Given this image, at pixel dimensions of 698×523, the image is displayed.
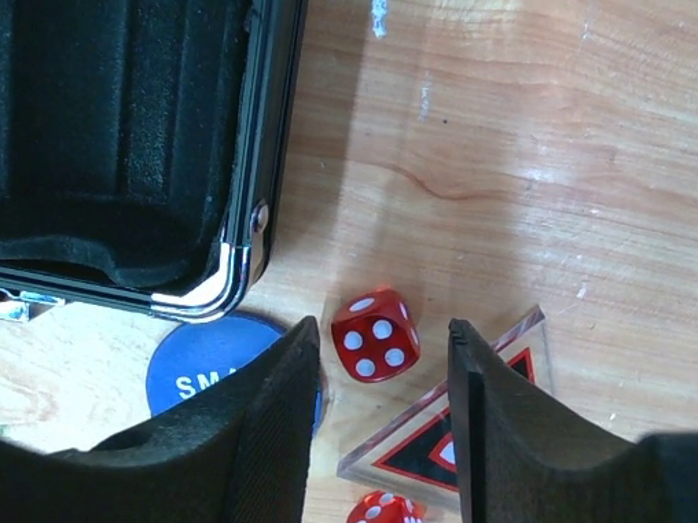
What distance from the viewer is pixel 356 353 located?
0.15m

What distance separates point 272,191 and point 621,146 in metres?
0.08

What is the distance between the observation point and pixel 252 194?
11.5 cm

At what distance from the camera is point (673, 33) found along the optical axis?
0.13 m

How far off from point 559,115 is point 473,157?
0.074 ft

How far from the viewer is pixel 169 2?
13.2 centimetres

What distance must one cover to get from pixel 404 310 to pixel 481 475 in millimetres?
71

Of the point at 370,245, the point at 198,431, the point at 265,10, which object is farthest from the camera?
the point at 370,245

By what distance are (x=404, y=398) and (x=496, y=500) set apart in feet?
0.31

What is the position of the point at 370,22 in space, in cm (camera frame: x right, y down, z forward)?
(0.5, -5.5, 13.6)

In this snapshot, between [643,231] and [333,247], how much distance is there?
0.08 m

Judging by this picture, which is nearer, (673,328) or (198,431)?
(198,431)

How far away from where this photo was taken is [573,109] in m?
0.14

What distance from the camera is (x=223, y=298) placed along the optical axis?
121mm

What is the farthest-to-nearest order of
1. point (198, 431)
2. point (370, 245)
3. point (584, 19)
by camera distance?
point (370, 245)
point (584, 19)
point (198, 431)

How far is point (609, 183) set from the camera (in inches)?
5.45

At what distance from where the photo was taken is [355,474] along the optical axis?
0.548ft

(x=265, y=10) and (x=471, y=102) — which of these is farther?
(x=471, y=102)

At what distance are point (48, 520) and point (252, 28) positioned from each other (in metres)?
0.09

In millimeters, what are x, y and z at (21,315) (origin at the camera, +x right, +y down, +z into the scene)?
(-70, 11, 134)

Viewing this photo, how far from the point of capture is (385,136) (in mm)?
143

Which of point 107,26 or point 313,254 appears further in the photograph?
point 313,254

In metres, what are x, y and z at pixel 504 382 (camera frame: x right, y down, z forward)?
(0.027, 0.021, 0.100)
